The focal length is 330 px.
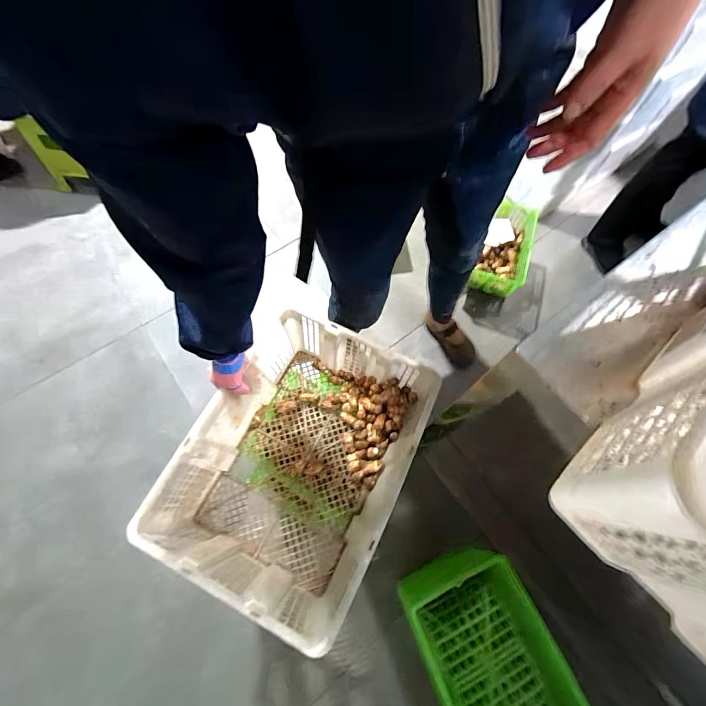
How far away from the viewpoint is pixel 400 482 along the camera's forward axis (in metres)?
0.553

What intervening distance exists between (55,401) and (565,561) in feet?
5.025

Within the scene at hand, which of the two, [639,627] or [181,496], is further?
[639,627]

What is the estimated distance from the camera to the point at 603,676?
69.1cm

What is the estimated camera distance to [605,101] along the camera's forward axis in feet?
0.926

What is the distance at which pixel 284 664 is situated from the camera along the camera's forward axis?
2.843 feet

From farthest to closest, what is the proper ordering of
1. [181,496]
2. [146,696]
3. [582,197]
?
[582,197], [146,696], [181,496]

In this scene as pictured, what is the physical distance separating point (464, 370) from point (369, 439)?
0.537m

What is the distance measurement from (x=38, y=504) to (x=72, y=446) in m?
0.169

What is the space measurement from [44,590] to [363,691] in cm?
94.3

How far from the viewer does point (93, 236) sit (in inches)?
52.42

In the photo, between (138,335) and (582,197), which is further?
(582,197)

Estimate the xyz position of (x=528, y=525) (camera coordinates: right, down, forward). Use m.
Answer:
(0.458, 0.452, 0.868)

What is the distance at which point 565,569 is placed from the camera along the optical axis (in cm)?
78.9

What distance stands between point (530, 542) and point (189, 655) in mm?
841

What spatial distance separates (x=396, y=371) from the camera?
0.667 metres

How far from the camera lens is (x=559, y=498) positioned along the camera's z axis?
0.264 m

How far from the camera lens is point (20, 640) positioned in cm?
90.3

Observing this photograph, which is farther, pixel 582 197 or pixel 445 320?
pixel 582 197

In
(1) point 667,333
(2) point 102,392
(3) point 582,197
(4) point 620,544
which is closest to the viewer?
(4) point 620,544

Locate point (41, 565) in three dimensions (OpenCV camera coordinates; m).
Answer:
(-0.925, 0.633, 1.003)

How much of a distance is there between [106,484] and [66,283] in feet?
2.631

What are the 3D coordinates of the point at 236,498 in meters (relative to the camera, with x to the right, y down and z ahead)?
(-0.238, 0.297, 0.685)
